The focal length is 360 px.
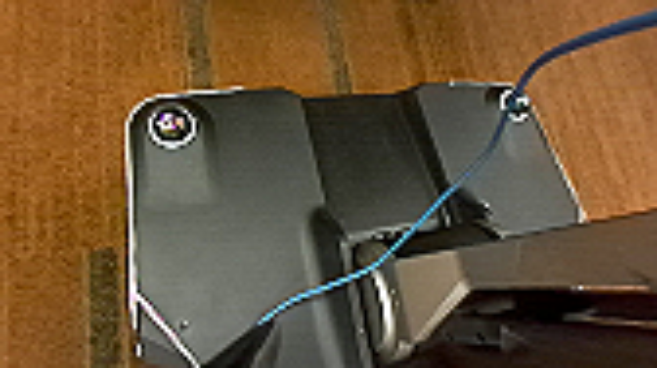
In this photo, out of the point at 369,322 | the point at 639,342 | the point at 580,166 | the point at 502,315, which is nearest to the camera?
the point at 639,342

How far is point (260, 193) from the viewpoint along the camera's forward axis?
0.439 metres

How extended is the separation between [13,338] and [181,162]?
44.4cm

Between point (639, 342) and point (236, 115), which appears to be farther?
point (236, 115)

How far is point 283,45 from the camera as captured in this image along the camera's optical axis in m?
0.840

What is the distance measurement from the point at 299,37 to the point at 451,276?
2.391 ft

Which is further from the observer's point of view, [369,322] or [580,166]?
[580,166]

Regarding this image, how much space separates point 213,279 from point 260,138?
0.184 m

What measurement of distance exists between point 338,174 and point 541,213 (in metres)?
0.325

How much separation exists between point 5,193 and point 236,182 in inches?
18.75

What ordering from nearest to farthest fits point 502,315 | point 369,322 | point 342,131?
point 502,315 < point 369,322 < point 342,131

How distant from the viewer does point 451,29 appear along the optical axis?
100.5 centimetres

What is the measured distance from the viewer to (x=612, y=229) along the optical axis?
0.193m

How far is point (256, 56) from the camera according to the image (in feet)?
2.665

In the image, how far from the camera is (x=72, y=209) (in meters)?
0.632

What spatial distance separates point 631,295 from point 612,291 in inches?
1.64

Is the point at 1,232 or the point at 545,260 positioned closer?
the point at 545,260

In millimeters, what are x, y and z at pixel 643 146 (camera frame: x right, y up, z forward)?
(983, 117, 1106)

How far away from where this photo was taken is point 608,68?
1.156 meters

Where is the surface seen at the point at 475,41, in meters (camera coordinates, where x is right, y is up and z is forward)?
(0.421, 0.411, 1.017)

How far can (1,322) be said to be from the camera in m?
0.567

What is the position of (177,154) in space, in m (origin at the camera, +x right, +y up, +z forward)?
(-0.185, 0.036, 0.436)

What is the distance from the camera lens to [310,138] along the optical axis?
48.1cm
